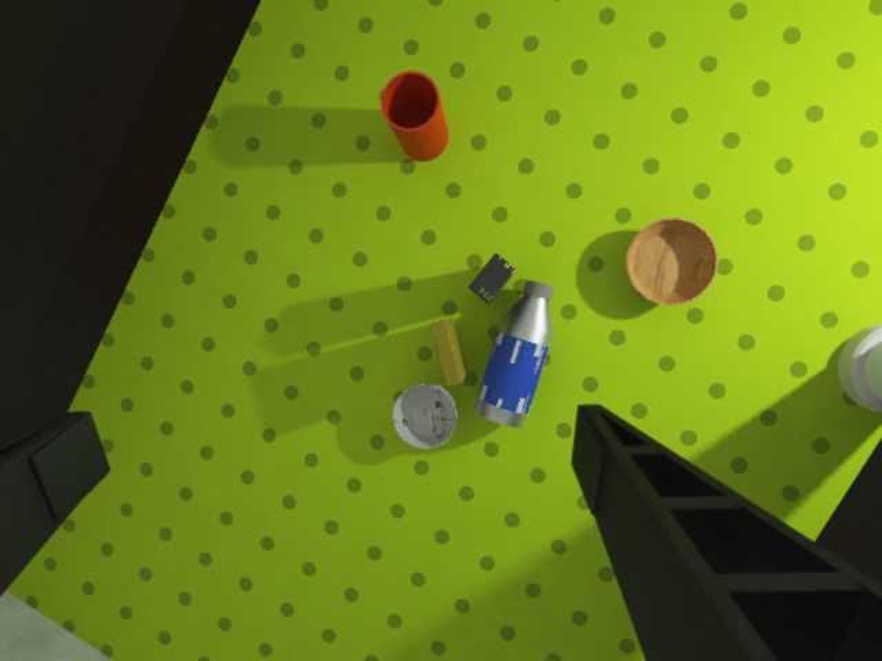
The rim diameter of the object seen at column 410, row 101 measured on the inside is 2 inches.
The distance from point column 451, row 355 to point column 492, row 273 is 3 inches.
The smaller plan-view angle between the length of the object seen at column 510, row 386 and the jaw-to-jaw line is 72 degrees.
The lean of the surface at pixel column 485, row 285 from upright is 90 degrees.
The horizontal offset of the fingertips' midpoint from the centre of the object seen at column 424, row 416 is 3 inches.
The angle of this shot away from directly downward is 7 degrees.
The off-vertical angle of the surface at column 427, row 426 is 90 degrees.
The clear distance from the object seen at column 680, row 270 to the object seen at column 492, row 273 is 4 inches.
